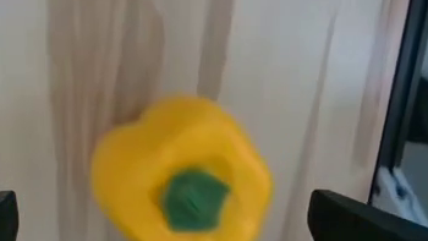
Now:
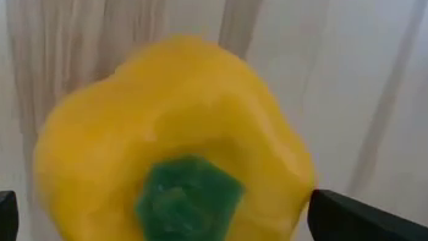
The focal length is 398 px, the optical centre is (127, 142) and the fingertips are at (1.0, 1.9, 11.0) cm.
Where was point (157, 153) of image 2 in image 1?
[173, 166]
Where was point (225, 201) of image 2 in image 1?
[219, 195]
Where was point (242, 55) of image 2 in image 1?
[217, 102]
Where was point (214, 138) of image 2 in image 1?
[209, 156]
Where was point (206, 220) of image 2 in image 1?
[207, 207]
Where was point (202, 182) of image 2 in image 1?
[203, 184]
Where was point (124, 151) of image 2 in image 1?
[152, 165]
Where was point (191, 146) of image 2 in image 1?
[194, 161]
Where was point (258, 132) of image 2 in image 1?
[240, 148]
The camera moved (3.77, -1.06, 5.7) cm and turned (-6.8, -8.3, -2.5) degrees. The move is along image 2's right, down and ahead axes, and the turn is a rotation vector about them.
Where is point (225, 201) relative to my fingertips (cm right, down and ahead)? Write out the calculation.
Same point in image 1: (219, 195)
Lens distortion: small
Without the rotation = (219, 195) rotated by (6.8, 8.3, 2.5) degrees = (280, 154)
Parallax in x = 280 - 225 = 55 px
Pixels from centre = 280 - 127 = 153 px
Depth = (focal length × move right - pixels from centre × move ahead) / parallax = (398 × 3.77 - 153 × 5.7) / 55 = (1500.46 - 872.1) / 55 = 628.36 / 55 = 11.4 cm
Right of the camera = (x - centre x) × depth / focal length = (225 - 127) × 11.4 / 398 = 2.8 cm
Down from the camera = (y - centre y) × depth / focal length = (201 - 142) × 11.4 / 398 = 1.7 cm
Offset = (right, down, depth) - fingertips = (2.8, 1.7, 11.4) - (1.0, 1.9, 11.0) = (1.8, -0.2, 0.4) cm
Between the fingers? yes
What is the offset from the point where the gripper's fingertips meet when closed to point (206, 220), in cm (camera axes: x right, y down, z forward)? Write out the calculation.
Same point in image 1: (207, 207)
Lens distortion: small
Without the rotation = (207, 207) rotated by (6.8, 8.3, 2.5) degrees = (266, 166)
Parallax in x = 266 - 206 = 60 px
Pixels from centre = 266 - 127 = 139 px
Depth = (focal length × move right - pixels from centre × move ahead) / parallax = (398 × 3.77 - 139 × 5.7) / 60 = (1500.46 - 792.3) / 60 = 708.16 / 60 = 11.8 cm
Right of the camera = (x - centre x) × depth / focal length = (206 - 127) × 11.8 / 398 = 2.3 cm
Down from the camera = (y - centre y) × depth / focal length = (220 - 142) × 11.8 / 398 = 2.3 cm
Offset = (right, down, depth) - fingertips = (2.3, 2.3, 11.8) - (1.0, 1.9, 11.0) = (1.3, 0.4, 0.8) cm
Between the fingers? maybe
